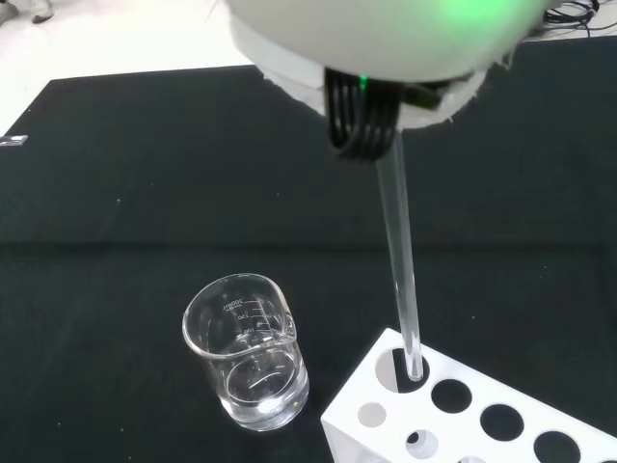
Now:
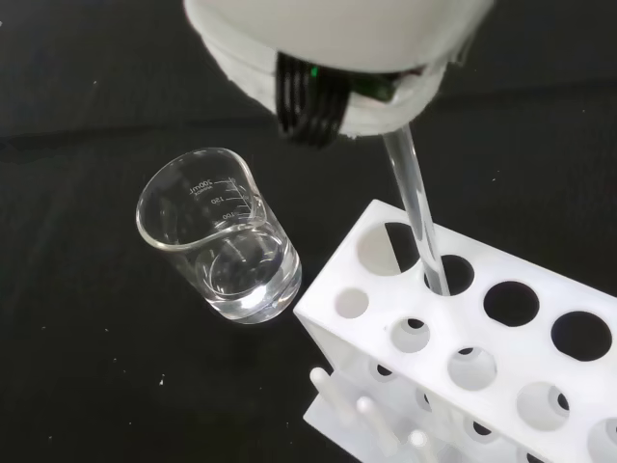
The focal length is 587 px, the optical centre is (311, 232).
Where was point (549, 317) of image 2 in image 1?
[532, 435]
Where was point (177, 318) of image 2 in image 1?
[191, 422]
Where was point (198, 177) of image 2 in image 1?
[232, 296]
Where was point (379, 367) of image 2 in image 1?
out of view
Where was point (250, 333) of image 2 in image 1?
[260, 439]
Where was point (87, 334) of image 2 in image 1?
[102, 432]
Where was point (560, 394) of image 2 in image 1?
out of view
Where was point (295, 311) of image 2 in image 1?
[322, 418]
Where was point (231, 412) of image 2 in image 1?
out of view
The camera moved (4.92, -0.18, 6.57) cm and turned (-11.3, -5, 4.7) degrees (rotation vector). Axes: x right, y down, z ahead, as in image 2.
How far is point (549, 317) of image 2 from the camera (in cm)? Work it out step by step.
In image 1: (532, 435)
Lens distortion: small
Without the rotation = (532, 435) rotated by (11.3, 5, -4.7) degrees = (593, 297)
Shift in x = 593 - 549 = 44 px
Pixels from centre = 593 - 311 = 282 px
Depth = (focal length × move right - pixels from centre × move ahead) / shift = (587 × 4.92 - 282 × 6.57) / 44 = (2888.04 - 1852.74) / 44 = 1035.3 / 44 = 23.5 cm
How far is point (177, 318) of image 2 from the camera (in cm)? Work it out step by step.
In image 1: (191, 422)
Lens distortion: small
Without the rotation = (191, 422) rotated by (11.3, 5, -4.7) degrees = (258, 305)
Shift in x = 258 - 177 = 81 px
Pixels from centre = 258 - 311 = -53 px
Depth = (focal length × move right - pixels from centre × move ahead) / shift = (587 × 4.92 - (-53) × 6.57) / 81 = (2888.04 - (-348.21)) / 81 = 3236.25 / 81 = 40.0 cm
